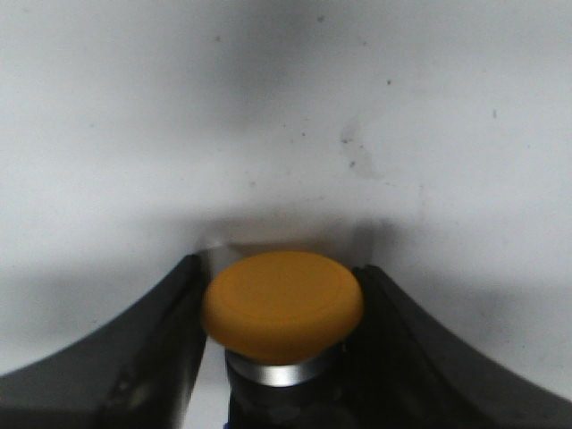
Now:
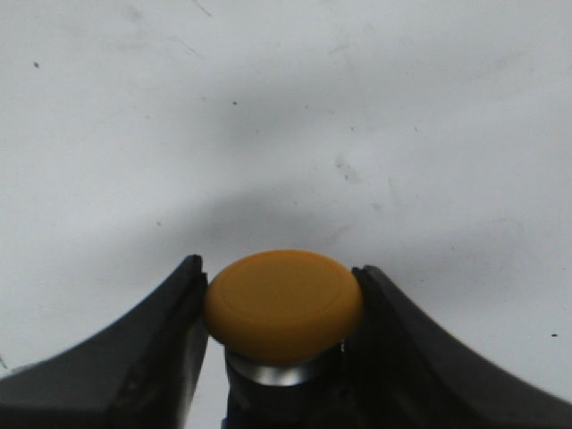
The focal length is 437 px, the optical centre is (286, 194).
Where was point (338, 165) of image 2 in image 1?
[344, 137]
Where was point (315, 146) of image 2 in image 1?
[315, 91]
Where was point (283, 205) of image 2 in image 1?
[231, 181]
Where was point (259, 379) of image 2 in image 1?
moved
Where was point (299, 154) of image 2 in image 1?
[283, 97]
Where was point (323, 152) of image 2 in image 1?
[326, 106]
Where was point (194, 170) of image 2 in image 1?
[75, 73]
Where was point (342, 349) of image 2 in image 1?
on the gripper
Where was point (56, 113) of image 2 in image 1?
out of view
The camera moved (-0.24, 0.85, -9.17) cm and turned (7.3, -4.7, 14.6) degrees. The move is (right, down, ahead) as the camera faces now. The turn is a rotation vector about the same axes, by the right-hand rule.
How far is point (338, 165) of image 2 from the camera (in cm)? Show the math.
Match in image 1: (344, 137)
Lens distortion: small
Without the rotation = (344, 137) rotated by (-7.3, 4.7, -14.6) degrees = (370, 175)
Shift in x = 370 - 338 = 32 px
Pixels from centre = 370 - 286 = 84 px
Depth = (focal length · move right - pixels from centre · move ahead) / shift = (437 · (-0.24) - 84 · (-9.17)) / 32 = (-104.88 - (-770.28)) / 32 = 665.4 / 32 = 20.8 cm
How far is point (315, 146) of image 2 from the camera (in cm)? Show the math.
Match in image 1: (315, 91)
Lens distortion: small
Without the rotation = (315, 91) rotated by (-7.3, 4.7, -14.6) degrees = (330, 139)
Shift in x = 330 - 315 = 15 px
Pixels from centre = 330 - 286 = 44 px
Depth = (focal length · move right - pixels from centre · move ahead) / shift = (437 · (-0.24) - 44 · (-9.17)) / 15 = (-104.88 - (-403.48)) / 15 = 298.6 / 15 = 19.9 cm
